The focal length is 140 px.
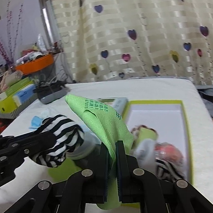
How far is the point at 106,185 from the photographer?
71 mm

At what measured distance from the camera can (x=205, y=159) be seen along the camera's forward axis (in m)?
0.207

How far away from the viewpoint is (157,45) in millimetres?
655

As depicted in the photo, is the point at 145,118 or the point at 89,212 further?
the point at 145,118

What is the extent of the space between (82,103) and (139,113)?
0.284 m

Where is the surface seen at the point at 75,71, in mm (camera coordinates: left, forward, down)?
(181, 778, -205)

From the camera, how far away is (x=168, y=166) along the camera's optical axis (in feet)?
0.618

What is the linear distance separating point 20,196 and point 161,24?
880mm

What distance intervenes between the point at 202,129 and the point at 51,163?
322 millimetres

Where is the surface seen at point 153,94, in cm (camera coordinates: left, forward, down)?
(-16.6, 47.1, -4.4)

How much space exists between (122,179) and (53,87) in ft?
2.049

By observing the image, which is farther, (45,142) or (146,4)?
(146,4)

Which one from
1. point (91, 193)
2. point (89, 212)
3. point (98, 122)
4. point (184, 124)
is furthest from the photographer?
point (184, 124)

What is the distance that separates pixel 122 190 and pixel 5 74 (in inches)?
51.11

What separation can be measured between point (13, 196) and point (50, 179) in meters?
0.111

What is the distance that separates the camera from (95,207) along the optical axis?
0.190m

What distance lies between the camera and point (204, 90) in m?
0.587

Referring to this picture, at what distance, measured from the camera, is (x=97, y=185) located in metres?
0.070

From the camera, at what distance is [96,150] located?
255mm

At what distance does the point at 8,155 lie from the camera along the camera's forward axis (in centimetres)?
9.2

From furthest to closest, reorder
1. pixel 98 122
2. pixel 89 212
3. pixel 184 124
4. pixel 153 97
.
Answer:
pixel 153 97 > pixel 184 124 > pixel 89 212 > pixel 98 122

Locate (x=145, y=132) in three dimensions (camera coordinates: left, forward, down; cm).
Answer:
(-7.8, 26.7, 5.2)

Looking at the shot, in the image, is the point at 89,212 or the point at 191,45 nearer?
the point at 89,212
